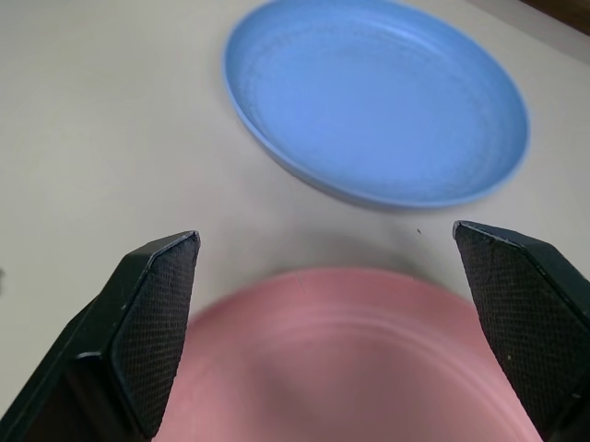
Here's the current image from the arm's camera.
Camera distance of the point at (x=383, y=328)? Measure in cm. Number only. 16.0
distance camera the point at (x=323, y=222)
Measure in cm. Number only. 19.8
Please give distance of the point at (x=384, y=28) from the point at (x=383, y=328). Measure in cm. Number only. 23.5
